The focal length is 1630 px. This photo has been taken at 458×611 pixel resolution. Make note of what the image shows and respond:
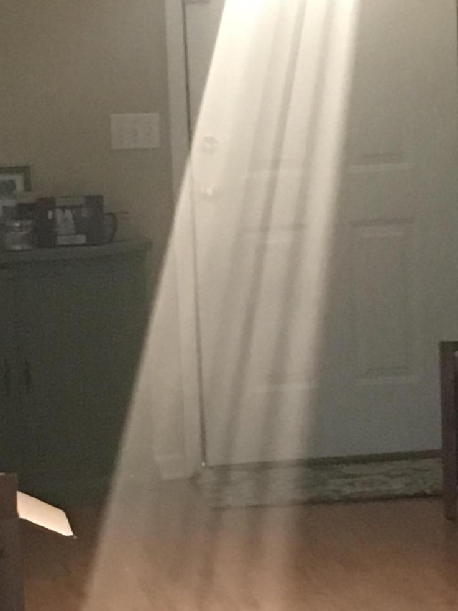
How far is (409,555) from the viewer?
4.63m

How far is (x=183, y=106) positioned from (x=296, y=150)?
0.42m

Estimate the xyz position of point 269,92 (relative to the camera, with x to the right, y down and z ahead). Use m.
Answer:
(0.14, -0.72, 5.55)

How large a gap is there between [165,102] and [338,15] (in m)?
0.66

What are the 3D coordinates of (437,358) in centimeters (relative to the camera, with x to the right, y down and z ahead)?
(74, 19, 578)

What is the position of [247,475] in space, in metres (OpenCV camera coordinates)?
(0.06, 0.59, 5.63)

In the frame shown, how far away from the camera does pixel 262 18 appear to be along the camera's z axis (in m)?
5.51

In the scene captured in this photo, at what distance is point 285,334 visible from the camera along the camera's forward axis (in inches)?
224

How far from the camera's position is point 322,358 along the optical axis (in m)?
5.71

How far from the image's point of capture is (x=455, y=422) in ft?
16.2

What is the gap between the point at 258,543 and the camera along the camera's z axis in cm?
484

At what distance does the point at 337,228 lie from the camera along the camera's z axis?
5.67m

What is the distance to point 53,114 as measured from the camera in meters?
5.53

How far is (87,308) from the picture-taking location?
533cm

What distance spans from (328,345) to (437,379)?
421 millimetres

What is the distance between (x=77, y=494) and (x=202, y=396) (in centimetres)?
59

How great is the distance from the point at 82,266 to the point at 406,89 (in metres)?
1.30

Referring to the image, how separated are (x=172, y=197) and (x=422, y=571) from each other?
174cm
